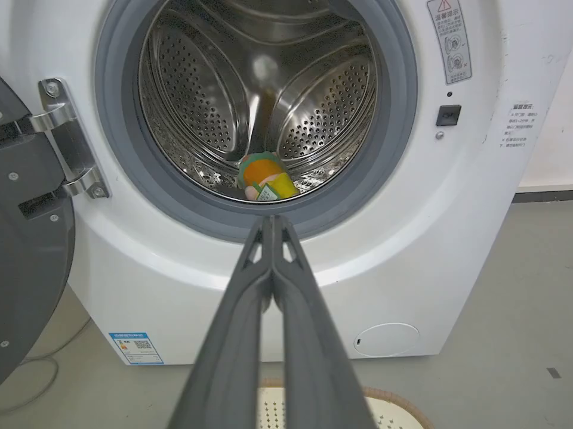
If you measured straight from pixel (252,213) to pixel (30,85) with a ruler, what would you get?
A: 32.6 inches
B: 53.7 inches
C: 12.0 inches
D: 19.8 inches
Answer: C: 12.0 inches
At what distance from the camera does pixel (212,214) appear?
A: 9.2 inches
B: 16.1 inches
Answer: B: 16.1 inches
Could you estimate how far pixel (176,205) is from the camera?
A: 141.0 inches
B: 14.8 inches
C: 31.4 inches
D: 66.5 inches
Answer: B: 14.8 inches
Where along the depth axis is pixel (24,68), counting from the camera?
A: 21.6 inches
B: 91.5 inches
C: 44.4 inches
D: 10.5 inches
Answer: D: 10.5 inches
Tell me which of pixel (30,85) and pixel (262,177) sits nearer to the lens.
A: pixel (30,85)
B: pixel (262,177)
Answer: A: pixel (30,85)
